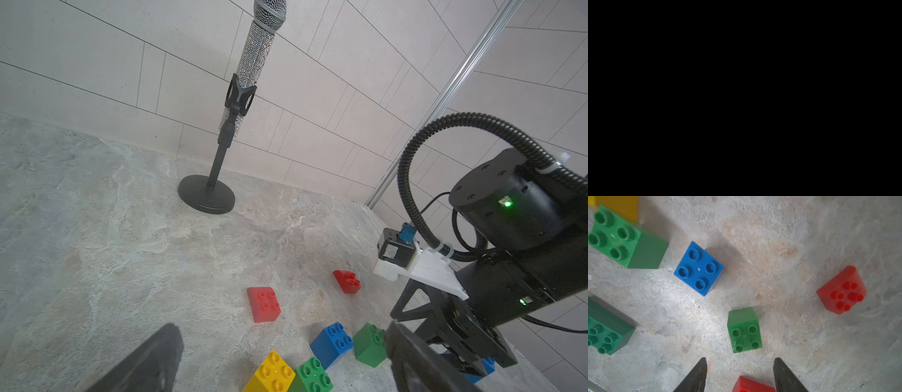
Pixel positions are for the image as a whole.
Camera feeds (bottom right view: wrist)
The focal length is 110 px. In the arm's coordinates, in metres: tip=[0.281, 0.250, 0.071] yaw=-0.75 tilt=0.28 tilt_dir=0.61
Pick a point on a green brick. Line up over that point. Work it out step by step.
Green brick: pixel (744, 330)
Going straight down, the gripper lands at: (740, 346)
Error right in the image ≈ 0.003 m
Error up in the image ≈ 0.017 m
Image right, in the arm's axes = (cos(yaw), sin(yaw)) = (cos(-0.75), sin(-0.75)) = (0.732, -0.682)
Image up, in the arm's axes = (-sin(yaw), cos(yaw)) = (0.682, 0.732)
Move = error right × image right + error up × image up = 0.003 × (0.732, -0.682) + 0.017 × (0.682, 0.732) = (0.014, 0.010) m
Target = tip + move = (0.281, 0.250) + (0.014, 0.010) = (0.295, 0.260) m
Length of the move = √(0.014² + 0.010²) = 0.017 m
Lined up already (within 0.02 m)? 0.017 < 0.02, so yes
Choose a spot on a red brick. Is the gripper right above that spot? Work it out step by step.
Red brick: pixel (753, 385)
Going straight down, the gripper lands at: (740, 346)
Error right in the image ≈ 0.022 m
Error up in the image ≈ -0.084 m
Image right, in the arm's axes = (cos(yaw), sin(yaw)) = (cos(-0.75), sin(-0.75)) = (0.732, -0.682)
Image up, in the arm's axes = (-sin(yaw), cos(yaw)) = (0.682, 0.732)
Move = error right × image right + error up × image up = 0.022 × (0.732, -0.682) + (-0.084) × (0.682, 0.732) = (-0.041, -0.076) m
Target = tip + move = (0.281, 0.250) + (-0.041, -0.076) = (0.240, 0.174) m
Length of the move = √((-0.041)² + (-0.076)²) = 0.086 m
Lined up (within 0.02 m)? 0.086 ≥ 0.02, so no
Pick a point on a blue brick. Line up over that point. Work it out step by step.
Blue brick: pixel (698, 268)
Going straight down, the gripper lands at: (740, 346)
Error right in the image ≈ -0.036 m
Error up in the image ≈ 0.073 m
Image right, in the arm's axes = (cos(yaw), sin(yaw)) = (cos(-0.75), sin(-0.75)) = (0.732, -0.682)
Image up, in the arm's axes = (-sin(yaw), cos(yaw)) = (0.682, 0.732)
Move = error right × image right + error up × image up = -0.036 × (0.732, -0.682) + 0.073 × (0.682, 0.732) = (0.023, 0.078) m
Target = tip + move = (0.281, 0.250) + (0.023, 0.078) = (0.304, 0.328) m
Length of the move = √(0.023² + 0.078²) = 0.081 m
Lined up already (within 0.02 m)? 0.081 ≥ 0.02, so no
